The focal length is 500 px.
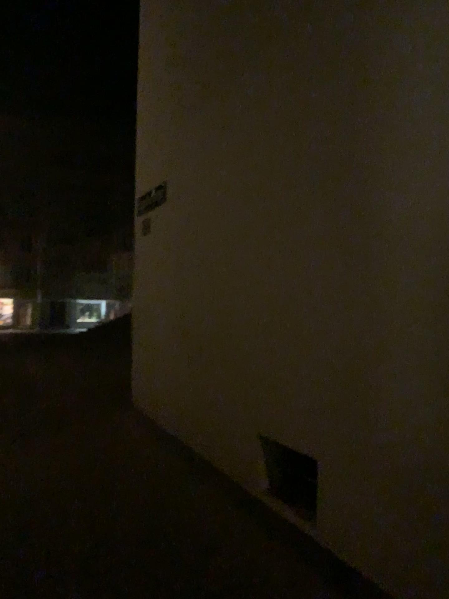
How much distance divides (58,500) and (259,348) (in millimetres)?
1752

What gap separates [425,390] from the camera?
210 cm

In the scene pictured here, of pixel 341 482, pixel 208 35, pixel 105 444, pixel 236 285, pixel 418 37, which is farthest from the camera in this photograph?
pixel 105 444

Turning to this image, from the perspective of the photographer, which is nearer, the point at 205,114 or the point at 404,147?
the point at 404,147

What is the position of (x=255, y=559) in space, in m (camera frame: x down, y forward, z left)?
(1.47, 2.77, -0.17)

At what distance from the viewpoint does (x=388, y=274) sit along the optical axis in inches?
90.7

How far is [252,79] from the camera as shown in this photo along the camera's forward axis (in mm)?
3516

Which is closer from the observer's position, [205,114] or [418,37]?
[418,37]

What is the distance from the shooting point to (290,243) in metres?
3.05

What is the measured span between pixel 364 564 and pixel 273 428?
990mm

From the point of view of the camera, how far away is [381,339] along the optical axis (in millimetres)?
2336

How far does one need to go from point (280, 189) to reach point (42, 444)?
3.27m

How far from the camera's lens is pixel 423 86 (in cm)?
214

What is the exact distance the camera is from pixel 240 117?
12.0 feet

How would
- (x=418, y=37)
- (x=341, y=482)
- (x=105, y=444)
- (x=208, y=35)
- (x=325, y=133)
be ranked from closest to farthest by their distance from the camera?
(x=418, y=37)
(x=341, y=482)
(x=325, y=133)
(x=208, y=35)
(x=105, y=444)

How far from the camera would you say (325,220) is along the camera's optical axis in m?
2.74

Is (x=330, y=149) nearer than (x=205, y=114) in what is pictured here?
Yes

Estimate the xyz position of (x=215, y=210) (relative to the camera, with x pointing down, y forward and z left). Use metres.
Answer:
(-0.66, 4.02, 0.07)

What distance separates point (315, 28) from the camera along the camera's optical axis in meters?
2.84

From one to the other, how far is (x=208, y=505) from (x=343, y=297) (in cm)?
181

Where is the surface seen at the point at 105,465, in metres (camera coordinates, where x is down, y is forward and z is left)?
(1.42, 4.15, 0.98)

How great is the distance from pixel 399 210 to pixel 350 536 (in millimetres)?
1576

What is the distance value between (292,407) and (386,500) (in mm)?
835
